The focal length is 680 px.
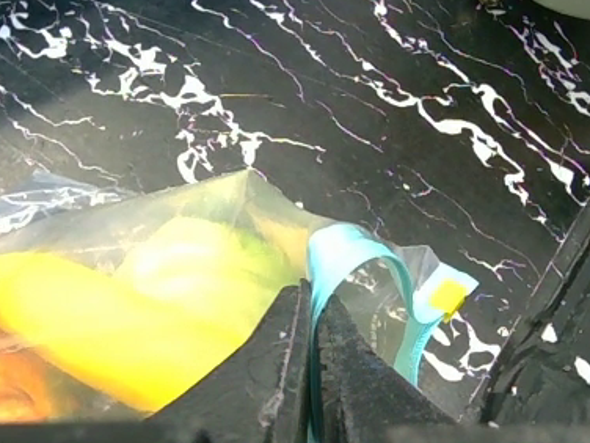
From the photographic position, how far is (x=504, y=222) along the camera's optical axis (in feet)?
1.42

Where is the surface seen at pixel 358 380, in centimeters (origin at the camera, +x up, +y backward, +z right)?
(-2.2, -9.4, 0.9)

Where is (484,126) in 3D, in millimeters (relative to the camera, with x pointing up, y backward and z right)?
(66, -465, 131)

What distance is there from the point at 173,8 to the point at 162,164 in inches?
4.61

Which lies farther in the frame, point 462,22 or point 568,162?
point 462,22

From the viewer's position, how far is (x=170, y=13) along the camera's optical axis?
0.44 meters

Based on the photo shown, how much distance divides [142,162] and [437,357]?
198mm

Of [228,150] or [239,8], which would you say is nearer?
[228,150]

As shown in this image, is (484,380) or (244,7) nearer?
(484,380)

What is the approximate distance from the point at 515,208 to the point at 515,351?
9.8cm

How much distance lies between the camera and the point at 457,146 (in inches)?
17.76

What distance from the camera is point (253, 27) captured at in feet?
1.47

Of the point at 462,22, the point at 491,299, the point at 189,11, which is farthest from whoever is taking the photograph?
the point at 462,22

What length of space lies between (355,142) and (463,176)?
76 millimetres

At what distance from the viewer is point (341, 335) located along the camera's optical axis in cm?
11.5

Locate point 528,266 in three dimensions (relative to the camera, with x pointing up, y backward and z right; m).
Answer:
(-0.028, -0.424, 0.148)

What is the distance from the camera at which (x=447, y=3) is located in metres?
0.51

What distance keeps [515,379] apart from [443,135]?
16.5 cm

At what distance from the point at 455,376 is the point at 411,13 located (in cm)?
26.7

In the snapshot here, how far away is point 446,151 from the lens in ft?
1.47

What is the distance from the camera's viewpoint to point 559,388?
0.39m

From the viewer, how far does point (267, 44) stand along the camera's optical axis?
0.45 m

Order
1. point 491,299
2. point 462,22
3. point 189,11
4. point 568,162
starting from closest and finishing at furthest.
point 491,299, point 189,11, point 568,162, point 462,22
